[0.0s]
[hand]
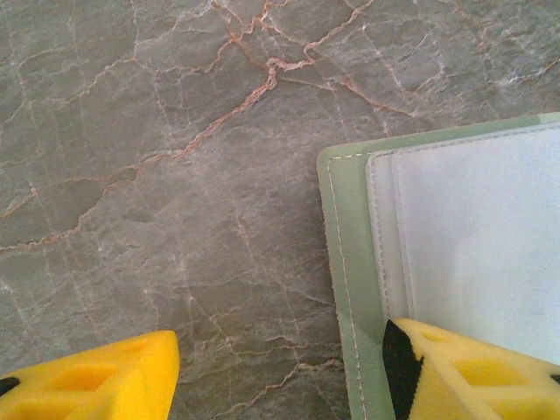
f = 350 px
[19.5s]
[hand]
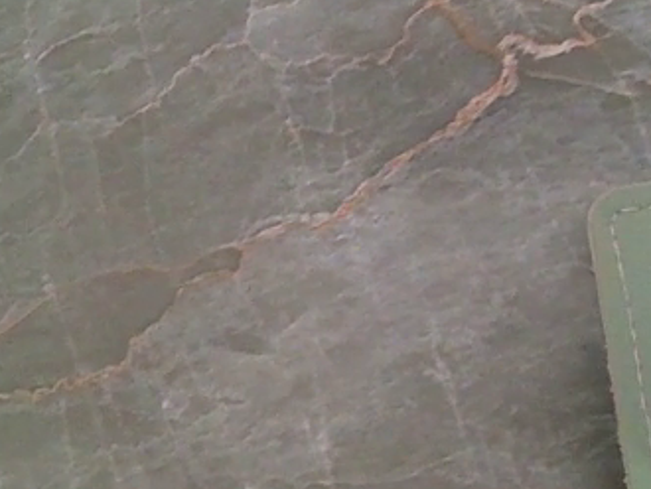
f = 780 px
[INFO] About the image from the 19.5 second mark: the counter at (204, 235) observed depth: 13 centimeters.
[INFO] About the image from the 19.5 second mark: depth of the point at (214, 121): 14 centimeters.
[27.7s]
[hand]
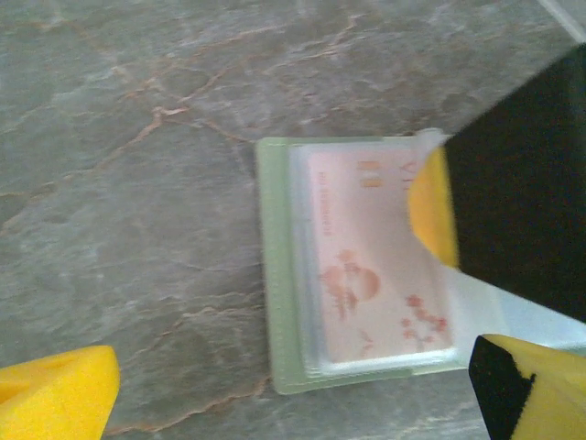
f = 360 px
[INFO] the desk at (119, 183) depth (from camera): 16 centimeters.
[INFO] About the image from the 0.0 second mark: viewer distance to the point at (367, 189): 10 centimeters.
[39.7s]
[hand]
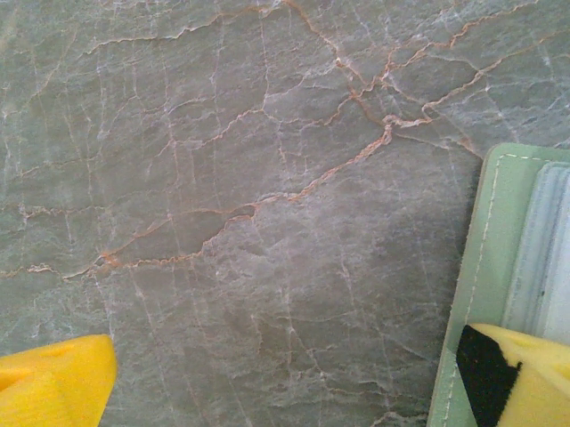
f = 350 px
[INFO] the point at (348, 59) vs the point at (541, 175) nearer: The point at (541, 175).
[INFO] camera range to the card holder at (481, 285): 10 centimeters.
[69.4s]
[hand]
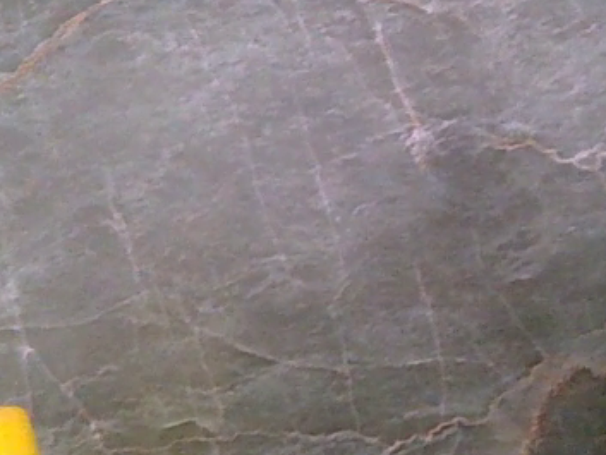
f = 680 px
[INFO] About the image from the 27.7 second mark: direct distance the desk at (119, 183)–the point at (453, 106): 16 centimeters.
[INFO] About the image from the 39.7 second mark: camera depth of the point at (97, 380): 9 centimeters.
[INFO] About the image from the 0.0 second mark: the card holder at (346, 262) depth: 10 centimeters.
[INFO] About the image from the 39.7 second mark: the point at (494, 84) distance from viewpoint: 10 centimeters.
